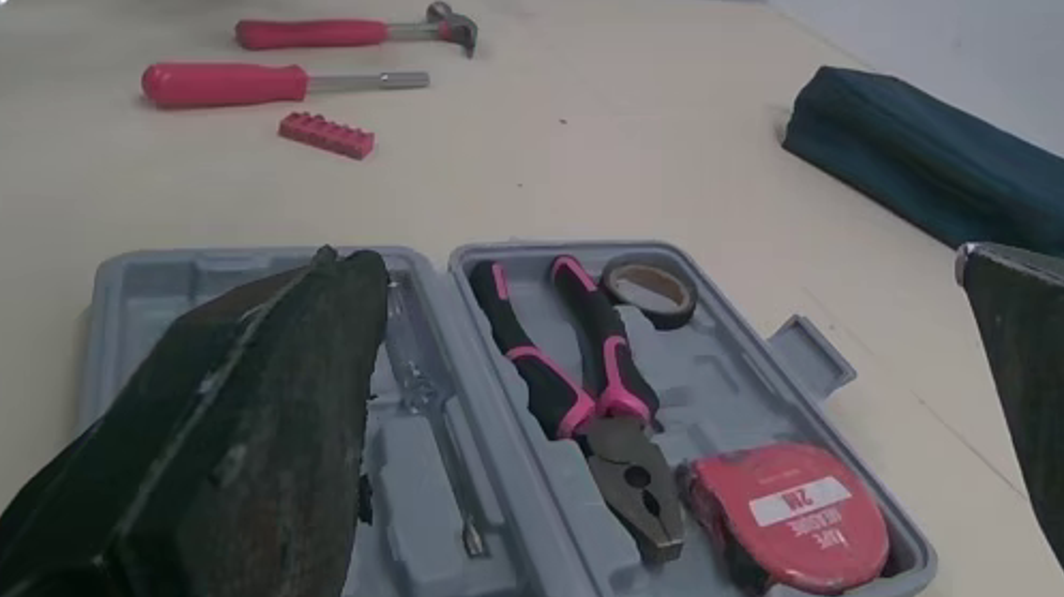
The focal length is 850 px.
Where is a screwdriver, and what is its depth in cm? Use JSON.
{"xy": [178, 86], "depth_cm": 44.1}
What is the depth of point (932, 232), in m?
0.583
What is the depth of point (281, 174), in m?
0.423
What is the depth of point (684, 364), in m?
0.356
